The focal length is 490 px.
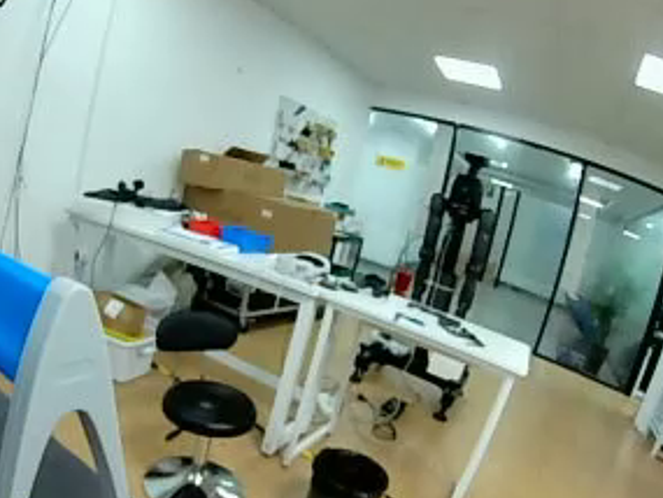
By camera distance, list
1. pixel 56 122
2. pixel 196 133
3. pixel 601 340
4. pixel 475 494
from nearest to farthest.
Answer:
1. pixel 475 494
2. pixel 56 122
3. pixel 196 133
4. pixel 601 340

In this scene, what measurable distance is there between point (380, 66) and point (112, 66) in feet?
10.556

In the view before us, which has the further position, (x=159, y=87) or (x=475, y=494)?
(x=159, y=87)

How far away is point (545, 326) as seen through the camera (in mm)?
5275

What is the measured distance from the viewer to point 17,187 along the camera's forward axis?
7.506 ft

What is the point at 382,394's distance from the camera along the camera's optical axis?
3.004 m

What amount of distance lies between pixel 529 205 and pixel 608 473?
3390mm

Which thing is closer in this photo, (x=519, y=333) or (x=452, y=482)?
(x=452, y=482)

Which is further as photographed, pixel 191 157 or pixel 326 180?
pixel 326 180

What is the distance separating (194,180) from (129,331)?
4.822ft

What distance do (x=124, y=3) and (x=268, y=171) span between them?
1787 millimetres

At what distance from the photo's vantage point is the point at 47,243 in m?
2.595

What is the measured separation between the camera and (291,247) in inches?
138.70

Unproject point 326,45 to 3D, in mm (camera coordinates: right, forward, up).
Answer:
(50, 4852, 2129)

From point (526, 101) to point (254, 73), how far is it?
112.19 inches

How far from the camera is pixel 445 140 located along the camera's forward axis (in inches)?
230.83

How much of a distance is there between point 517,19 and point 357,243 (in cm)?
258.4

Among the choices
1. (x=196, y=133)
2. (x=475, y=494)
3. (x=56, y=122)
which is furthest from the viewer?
(x=196, y=133)

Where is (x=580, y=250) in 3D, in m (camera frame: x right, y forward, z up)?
(2.871, 5.121, 0.113)

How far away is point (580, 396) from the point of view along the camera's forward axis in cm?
408.9

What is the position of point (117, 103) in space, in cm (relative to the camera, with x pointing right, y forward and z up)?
(-130.3, 285.3, 98.4)

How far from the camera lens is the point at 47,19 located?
7.267 feet

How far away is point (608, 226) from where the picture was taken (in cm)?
497.4
